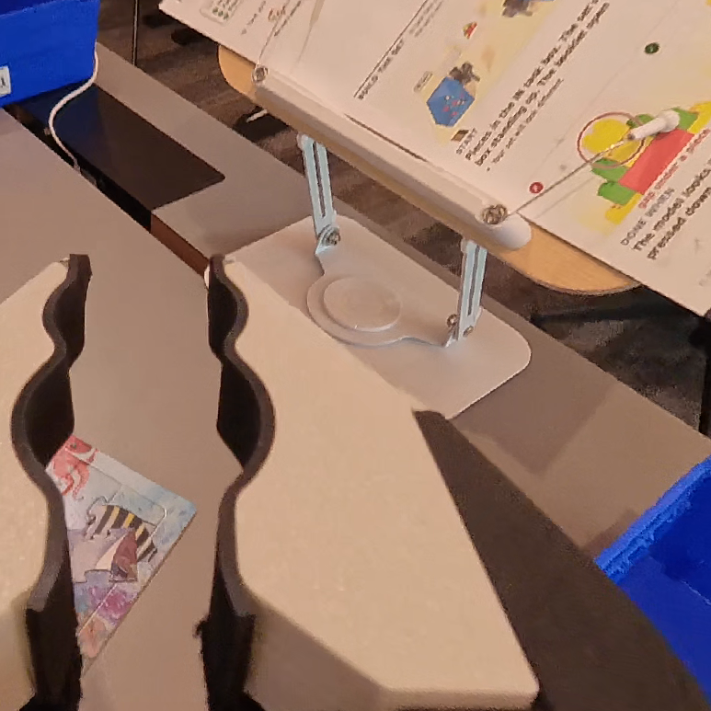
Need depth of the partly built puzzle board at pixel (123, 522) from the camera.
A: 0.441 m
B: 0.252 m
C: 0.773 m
A: 0.441 m
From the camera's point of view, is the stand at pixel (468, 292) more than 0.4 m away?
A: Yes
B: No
A: Yes
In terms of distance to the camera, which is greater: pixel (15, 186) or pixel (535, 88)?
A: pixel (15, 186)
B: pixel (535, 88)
A: pixel (15, 186)
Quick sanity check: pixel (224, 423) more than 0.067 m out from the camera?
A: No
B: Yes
B: Yes
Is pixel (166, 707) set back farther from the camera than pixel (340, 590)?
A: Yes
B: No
A: Yes
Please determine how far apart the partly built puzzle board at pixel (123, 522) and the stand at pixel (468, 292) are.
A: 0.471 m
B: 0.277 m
B: 0.277 m
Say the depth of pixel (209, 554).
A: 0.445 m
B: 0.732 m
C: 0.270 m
A: 0.445 m
